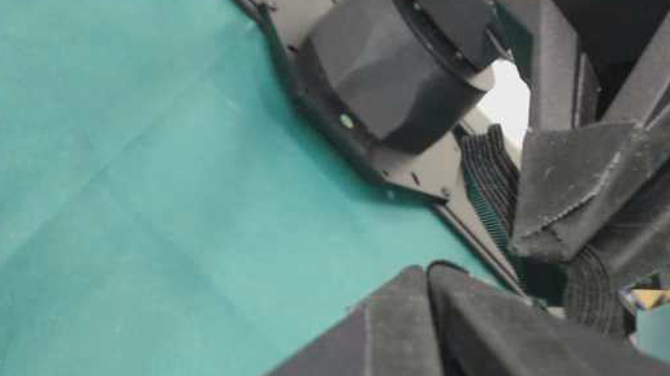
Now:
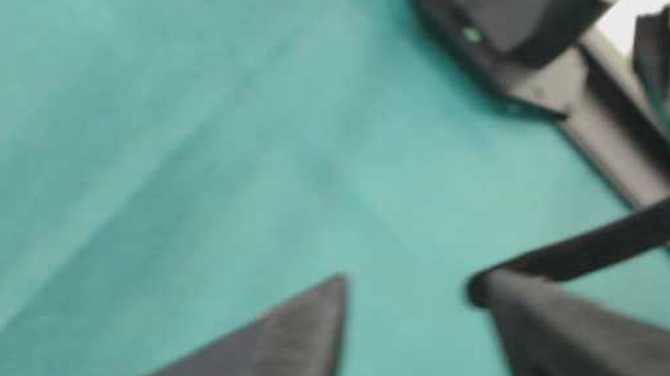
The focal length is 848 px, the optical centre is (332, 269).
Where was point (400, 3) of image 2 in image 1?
[272, 88]
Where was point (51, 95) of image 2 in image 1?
out of view
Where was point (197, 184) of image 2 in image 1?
[38, 293]
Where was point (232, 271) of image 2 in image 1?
out of view
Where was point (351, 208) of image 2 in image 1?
[218, 310]
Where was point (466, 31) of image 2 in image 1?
[341, 117]
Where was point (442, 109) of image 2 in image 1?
[318, 197]
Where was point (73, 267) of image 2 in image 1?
out of view
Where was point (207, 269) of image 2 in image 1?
out of view
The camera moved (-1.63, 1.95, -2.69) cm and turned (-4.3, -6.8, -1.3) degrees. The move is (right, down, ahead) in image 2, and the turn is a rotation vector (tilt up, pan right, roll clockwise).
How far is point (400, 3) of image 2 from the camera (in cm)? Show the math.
In image 1: (272, 88)
Lens distortion: small
Without the rotation = (272, 88) rotated by (4.3, 6.8, 1.3) degrees = (378, 20)
Disparity in x = 378 − 400 = -22 px
Pixels from centre = 378 − 332 = 46 px
Depth = (focal length × move right − pixels from centre × move ahead) ÷ disparity = (848 × (-1.63) − 46 × (-2.69)) ÷ (-22) = (-1382.24 − (-123.74)) ÷ (-22) = -1258.5 ÷ (-22) = 57.2 cm
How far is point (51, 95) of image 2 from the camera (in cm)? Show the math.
In image 1: out of view, so can't triangulate
Depth by eye ≈ 35.4 cm
